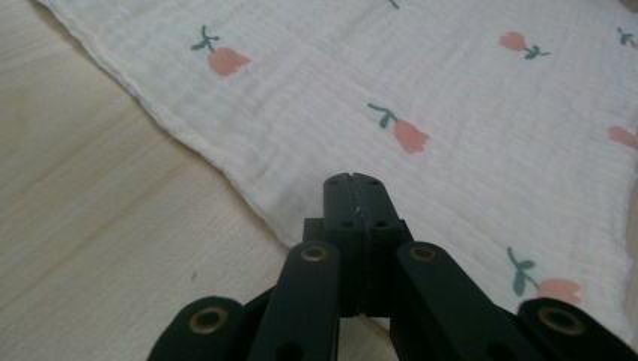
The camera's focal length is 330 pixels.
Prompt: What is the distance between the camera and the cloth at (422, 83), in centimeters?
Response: 15.6cm

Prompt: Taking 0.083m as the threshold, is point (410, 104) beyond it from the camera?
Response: Yes

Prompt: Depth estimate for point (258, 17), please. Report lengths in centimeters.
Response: 15.5cm

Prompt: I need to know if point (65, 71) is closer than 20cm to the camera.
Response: Yes

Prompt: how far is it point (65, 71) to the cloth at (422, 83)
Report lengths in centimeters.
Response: 15.0cm

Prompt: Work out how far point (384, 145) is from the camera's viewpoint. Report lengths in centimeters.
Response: 12.4cm

